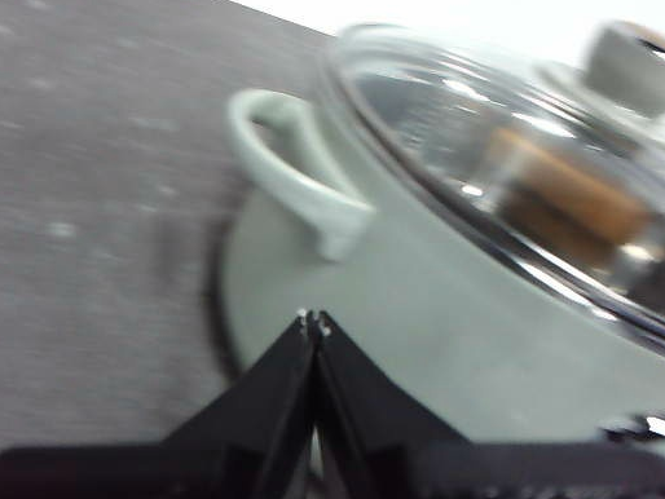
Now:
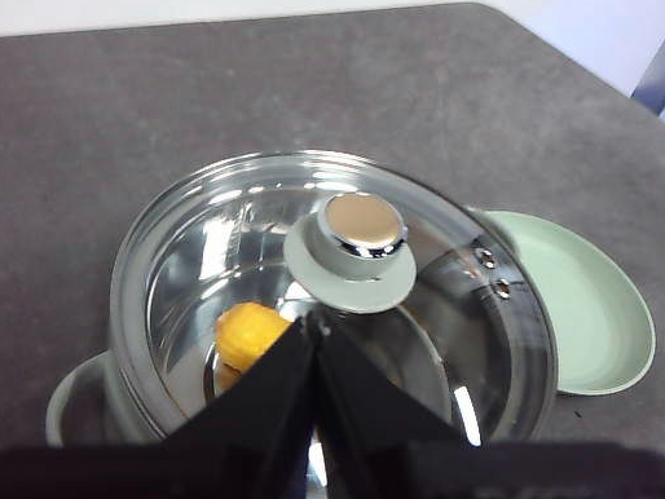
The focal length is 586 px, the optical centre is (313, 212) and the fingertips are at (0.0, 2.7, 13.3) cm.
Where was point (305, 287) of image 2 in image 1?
[580, 99]
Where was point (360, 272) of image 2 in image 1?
[655, 86]
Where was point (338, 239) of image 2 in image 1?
[641, 41]
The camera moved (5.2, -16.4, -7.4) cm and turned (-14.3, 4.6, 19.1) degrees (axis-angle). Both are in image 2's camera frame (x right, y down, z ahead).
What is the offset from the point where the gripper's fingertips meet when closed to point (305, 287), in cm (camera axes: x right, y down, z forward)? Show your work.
In image 1: (580, 99)
Lens distortion: small
Corrected for the turn = (580, 99) rotated by (14.3, -4.6, -19.1) degrees = (470, -138)
Shift in y = -138 - 287 = -425 px
Pixels from centre = -138 - 212 = -350 px
Depth = (focal length * move down - pixels from centre * move ahead) / shift = (586 * (-16.4) - (-350) * (-7.4)) / (-425) = (-9610.4 - 2590) / (-425) = -12200.4 / (-425) = 28.7 cm
Right of the camera = (x - centre x) * depth / focal length = (305 - 313) * 28.7 / 586 = -0.4 cm
Down from the camera = (y - centre y) * depth / focal length = (287 - 212) * 28.7 / 586 = 3.7 cm
Offset = (right, down, depth) - fingertips = (-0.4, 3.7, 28.7) - (0.0, 2.7, 13.3) = (-0.4, 1.0, 15.4) cm
Is that point where the fingertips would close? no
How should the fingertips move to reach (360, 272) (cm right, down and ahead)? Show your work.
In image 1: (655, 86)
Lens distortion: small
Corrected for the turn = (655, 86) rotated by (14.3, -4.6, -19.1) degrees = (541, -178)
Shift in y = -178 - 272 = -450 px
Pixels from centre = -178 - 212 = -390 px
Depth = (focal length * move down - pixels from centre * move ahead) / shift = (586 * (-16.4) - (-390) * (-7.4)) / (-450) = (-9610.4 - 2886) / (-450) = -12496.4 / (-450) = 27.8 cm
Right of the camera = (x - centre x) * depth / focal length = (360 - 313) * 27.8 / 586 = 2.2 cm
Down from the camera = (y - centre y) * depth / focal length = (272 - 212) * 27.8 / 586 = 2.8 cm
Offset = (right, down, depth) - fingertips = (2.2, 2.8, 27.8) - (0.0, 2.7, 13.3) = (2.2, 0.1, 14.5) cm
Is that point where the fingertips would close? no
